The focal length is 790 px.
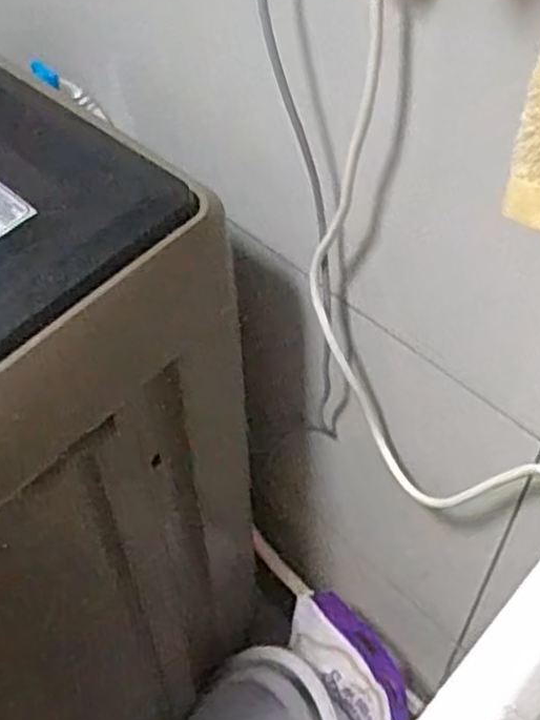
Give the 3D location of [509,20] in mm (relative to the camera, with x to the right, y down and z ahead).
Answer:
(140, -199, 436)

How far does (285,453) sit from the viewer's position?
3.155 ft

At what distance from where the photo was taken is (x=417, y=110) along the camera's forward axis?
500mm

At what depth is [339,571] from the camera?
101.8cm

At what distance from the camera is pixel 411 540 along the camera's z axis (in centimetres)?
97.8

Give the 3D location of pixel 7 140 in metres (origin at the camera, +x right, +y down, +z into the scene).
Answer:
(-0.199, -0.167, 0.593)

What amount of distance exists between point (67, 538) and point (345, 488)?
1.386 ft

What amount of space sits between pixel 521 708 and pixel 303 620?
59.4 cm

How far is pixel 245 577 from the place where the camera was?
1062 mm

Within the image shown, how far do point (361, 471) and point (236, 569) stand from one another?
0.720 ft

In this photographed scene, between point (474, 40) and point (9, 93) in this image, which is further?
point (9, 93)

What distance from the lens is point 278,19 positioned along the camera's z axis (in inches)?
22.21

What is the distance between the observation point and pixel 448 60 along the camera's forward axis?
466mm

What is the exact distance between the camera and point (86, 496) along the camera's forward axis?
611 millimetres

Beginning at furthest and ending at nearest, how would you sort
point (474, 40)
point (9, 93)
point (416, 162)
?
point (9, 93), point (416, 162), point (474, 40)

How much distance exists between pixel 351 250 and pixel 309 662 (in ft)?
2.033

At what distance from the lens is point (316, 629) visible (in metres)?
1.040

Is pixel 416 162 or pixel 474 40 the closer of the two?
pixel 474 40

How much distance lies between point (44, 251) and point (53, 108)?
0.541 feet

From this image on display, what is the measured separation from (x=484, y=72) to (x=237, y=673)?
2.745ft

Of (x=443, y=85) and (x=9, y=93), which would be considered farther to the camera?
(x=9, y=93)

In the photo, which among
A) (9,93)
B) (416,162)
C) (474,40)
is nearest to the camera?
(474,40)

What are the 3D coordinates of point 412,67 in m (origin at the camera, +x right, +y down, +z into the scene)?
(0.090, -0.184, 0.476)
